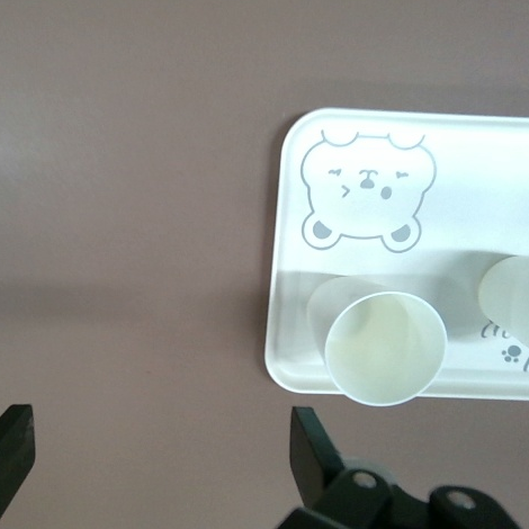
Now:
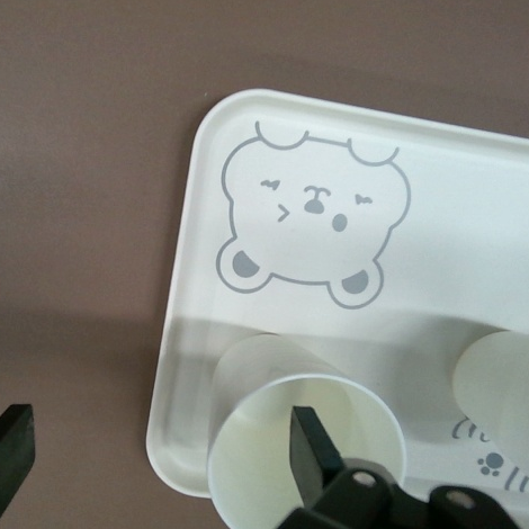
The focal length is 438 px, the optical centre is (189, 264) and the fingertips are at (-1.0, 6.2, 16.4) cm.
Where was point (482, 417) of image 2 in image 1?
[500, 317]
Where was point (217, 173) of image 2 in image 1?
[297, 169]
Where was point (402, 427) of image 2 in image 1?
[443, 333]
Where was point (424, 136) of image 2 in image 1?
[442, 124]
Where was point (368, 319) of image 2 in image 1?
[412, 258]
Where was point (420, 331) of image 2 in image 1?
[451, 263]
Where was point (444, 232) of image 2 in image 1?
[462, 190]
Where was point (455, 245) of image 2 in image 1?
[472, 199]
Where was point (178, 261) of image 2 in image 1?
[277, 234]
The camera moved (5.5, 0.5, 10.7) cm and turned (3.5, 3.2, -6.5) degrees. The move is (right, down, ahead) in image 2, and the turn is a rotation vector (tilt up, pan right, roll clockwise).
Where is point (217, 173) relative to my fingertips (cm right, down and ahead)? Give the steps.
Match in image 1: (297, 169)
Lens distortion: small
With the camera's turn undone = (297, 169) rotated by (-3.5, -3.2, 6.5) degrees = (279, 209)
Disparity in x = 279 - 217 = 62 px
Pixels from centre = 279 - 189 = 90 px
Depth = (focal length × move right - pixels from centre × move ahead) / disparity = (438 × 5.5 - 90 × 10.7) / 62 = (2409 - 963) / 62 = 1446 / 62 = 23.3 cm
Right of the camera = (x - centre x) × depth / focal length = (217 - 189) × 23.3 / 438 = 1.5 cm
Down from the camera = (y - centre y) × depth / focal length = (173 - 264) × 23.3 / 438 = -4.8 cm
From the fingertips = (right, down, depth) - fingertips = (1.5, -4.8, 23.3) - (-1.0, 6.2, 16.4) = (2.5, -11.0, 6.9) cm
Between the fingers? no
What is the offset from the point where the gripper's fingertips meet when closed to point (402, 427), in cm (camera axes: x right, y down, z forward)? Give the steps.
Match in image 1: (443, 333)
Lens distortion: small
With the camera's turn undone = (443, 333) rotated by (-3.5, -3.2, 6.5) degrees = (404, 385)
Disparity in y = 385 - 427 = -42 px
Pixels from centre = 385 - 264 = 121 px
Depth = (focal length × move down - pixels from centre × move ahead) / disparity = (438 × 0.5 - 121 × 10.7) / (-42) = (219 - 1294.7) / (-42) = -1075.7 / (-42) = 25.6 cm
Right of the camera = (x - centre x) × depth / focal length = (402 - 189) × 25.6 / 438 = 12.4 cm
Down from the camera = (y - centre y) × depth / focal length = (427 - 264) × 25.6 / 438 = 9.5 cm
From the fingertips = (right, down, depth) - fingertips = (12.4, 9.5, 25.6) - (-1.0, 6.2, 16.4) = (13.4, 3.3, 9.2) cm
Between the fingers? no
